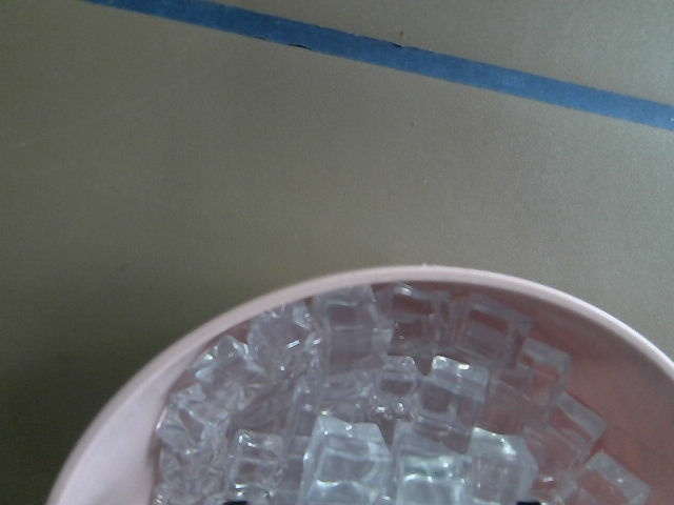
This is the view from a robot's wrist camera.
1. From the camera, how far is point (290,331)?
approx. 16.4 centimetres
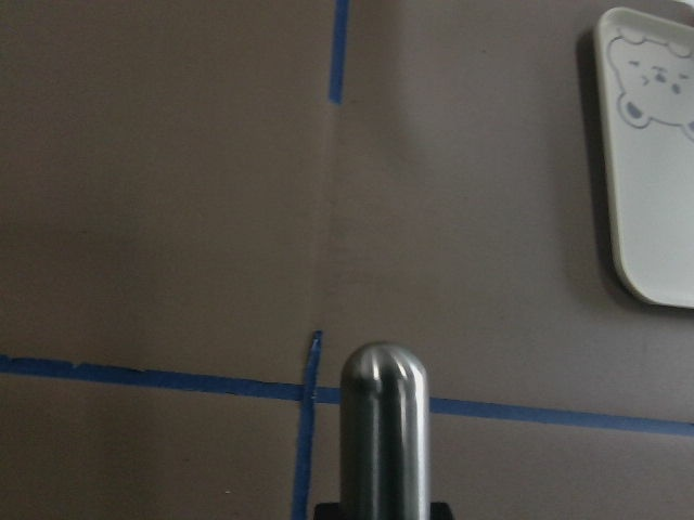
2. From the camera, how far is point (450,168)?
approx. 38.2 centimetres
